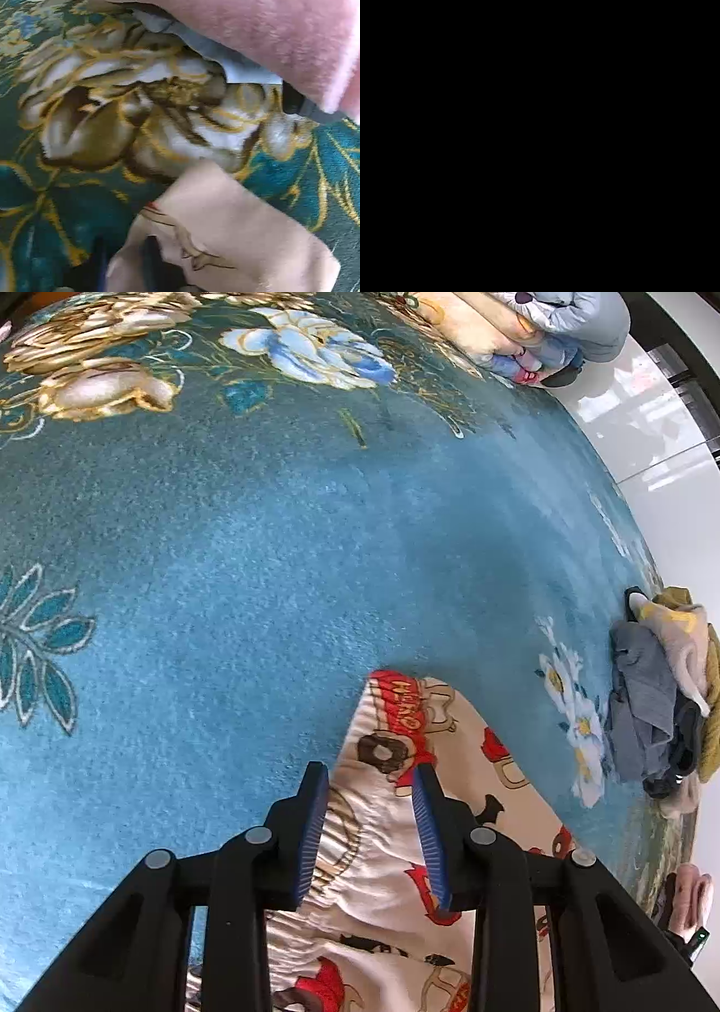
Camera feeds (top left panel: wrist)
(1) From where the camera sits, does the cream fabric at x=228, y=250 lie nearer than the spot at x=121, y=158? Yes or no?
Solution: Yes
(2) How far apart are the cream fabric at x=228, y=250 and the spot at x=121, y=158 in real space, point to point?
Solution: Roughly 7.6 cm
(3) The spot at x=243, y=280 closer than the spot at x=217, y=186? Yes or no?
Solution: Yes
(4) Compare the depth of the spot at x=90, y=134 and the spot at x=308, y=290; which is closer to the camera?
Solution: The spot at x=308, y=290
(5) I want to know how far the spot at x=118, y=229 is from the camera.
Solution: Roughly 12.1 cm
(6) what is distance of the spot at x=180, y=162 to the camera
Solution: Roughly 14.1 cm
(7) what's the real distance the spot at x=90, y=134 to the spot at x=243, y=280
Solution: Roughly 11.8 cm
